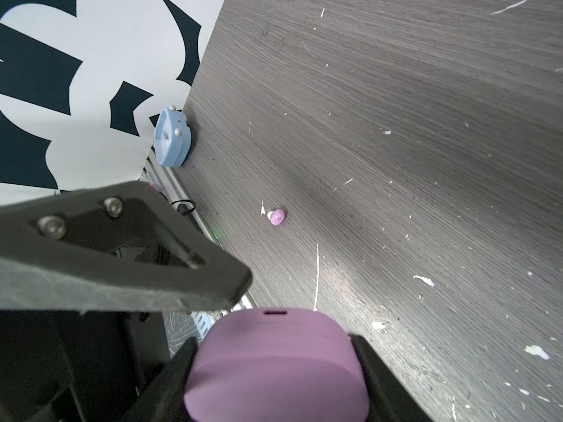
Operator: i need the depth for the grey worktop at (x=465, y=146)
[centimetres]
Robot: around 20.0 centimeters
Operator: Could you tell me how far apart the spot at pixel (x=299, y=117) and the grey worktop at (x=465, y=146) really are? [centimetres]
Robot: around 18.0 centimeters
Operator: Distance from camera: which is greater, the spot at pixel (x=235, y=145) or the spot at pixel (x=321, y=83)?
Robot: the spot at pixel (x=235, y=145)
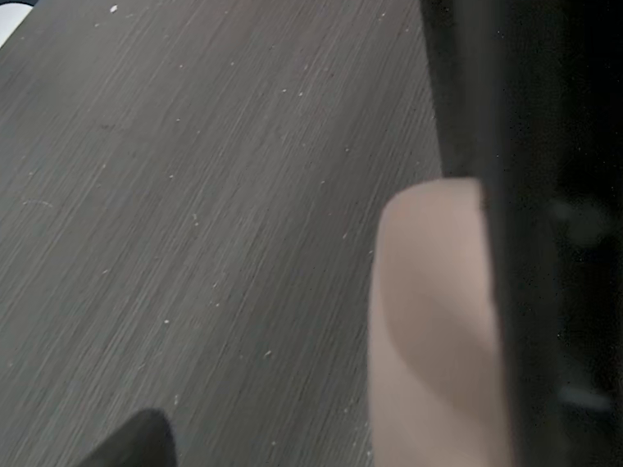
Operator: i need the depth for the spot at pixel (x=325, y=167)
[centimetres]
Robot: around 34.2 centimeters
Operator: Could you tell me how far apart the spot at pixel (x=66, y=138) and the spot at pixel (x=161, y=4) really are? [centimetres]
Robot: around 13.1 centimeters
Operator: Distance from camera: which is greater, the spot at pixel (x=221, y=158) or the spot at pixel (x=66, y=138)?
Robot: the spot at pixel (x=66, y=138)
